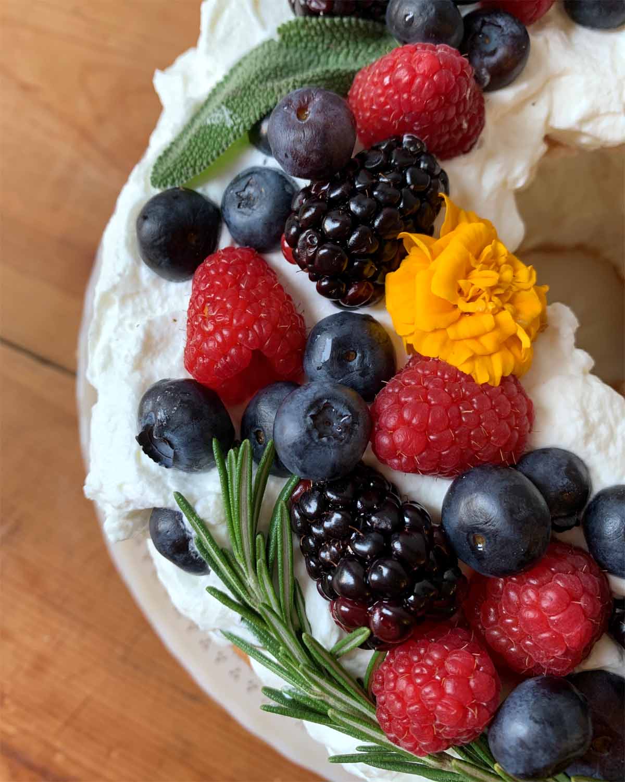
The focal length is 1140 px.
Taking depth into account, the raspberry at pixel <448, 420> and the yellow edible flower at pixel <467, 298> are 1.8 centimeters apart.
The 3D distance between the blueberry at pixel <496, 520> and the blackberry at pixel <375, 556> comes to 1.7 centimeters.
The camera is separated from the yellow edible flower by 16.0 centimeters.
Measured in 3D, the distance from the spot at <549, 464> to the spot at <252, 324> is 4.7 centimeters.
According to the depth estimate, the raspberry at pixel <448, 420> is 15.7 centimeters from the camera.
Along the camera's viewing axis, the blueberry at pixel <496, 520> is 15.4 centimeters out.
